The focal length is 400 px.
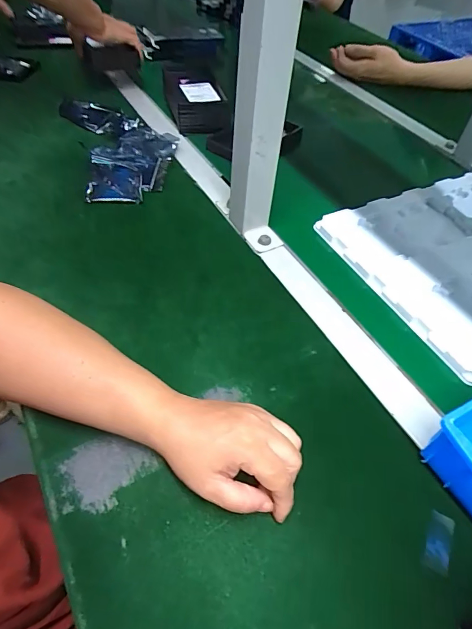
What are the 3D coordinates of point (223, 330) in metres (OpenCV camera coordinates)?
(-0.013, 0.017, 0.424)

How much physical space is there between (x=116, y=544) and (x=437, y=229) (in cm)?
54.4

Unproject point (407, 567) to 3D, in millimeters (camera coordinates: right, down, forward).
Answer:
(129, 190, 299)

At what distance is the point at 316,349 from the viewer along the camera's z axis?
1.381 ft

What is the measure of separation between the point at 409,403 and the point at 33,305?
1.180ft

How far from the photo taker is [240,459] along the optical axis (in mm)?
281

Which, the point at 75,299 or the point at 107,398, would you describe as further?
the point at 75,299

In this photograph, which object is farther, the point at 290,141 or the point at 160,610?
the point at 290,141

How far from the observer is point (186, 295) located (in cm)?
44.9

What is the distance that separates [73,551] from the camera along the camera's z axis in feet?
0.940

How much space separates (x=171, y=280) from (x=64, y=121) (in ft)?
1.464

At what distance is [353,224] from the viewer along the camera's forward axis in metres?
0.560

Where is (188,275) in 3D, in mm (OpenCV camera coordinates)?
(-56, -47, 473)

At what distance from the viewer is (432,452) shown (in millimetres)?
333

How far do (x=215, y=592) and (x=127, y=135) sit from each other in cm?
65.2

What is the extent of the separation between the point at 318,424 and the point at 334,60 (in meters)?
0.922

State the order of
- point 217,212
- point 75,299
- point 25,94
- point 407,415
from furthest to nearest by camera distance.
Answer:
point 25,94 > point 217,212 > point 75,299 > point 407,415

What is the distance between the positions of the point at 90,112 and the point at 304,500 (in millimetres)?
727

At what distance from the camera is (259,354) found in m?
0.412

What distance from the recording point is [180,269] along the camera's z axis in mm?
476

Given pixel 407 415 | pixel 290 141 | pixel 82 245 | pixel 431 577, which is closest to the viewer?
pixel 431 577

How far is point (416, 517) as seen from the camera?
0.323m

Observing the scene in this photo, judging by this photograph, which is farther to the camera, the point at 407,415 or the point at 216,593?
the point at 407,415
